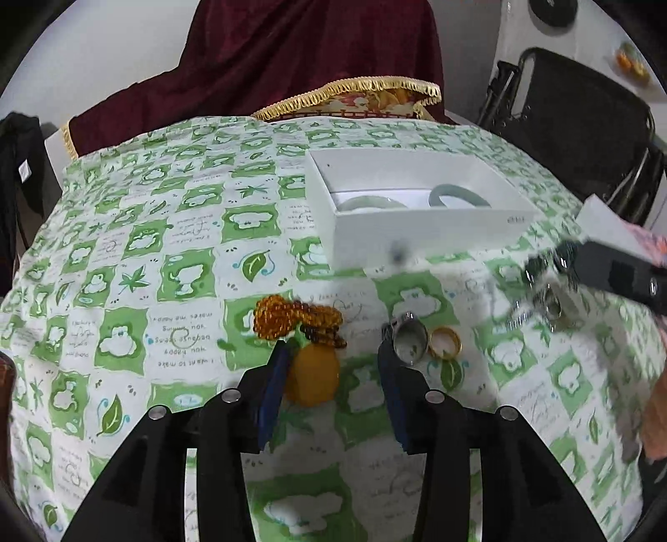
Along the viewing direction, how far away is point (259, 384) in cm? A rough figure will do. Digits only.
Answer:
8
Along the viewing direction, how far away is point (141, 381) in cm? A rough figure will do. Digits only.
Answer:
10
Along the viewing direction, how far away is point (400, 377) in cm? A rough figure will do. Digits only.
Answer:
8
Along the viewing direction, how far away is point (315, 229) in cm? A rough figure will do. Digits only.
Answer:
19
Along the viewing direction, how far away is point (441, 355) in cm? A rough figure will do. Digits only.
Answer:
13
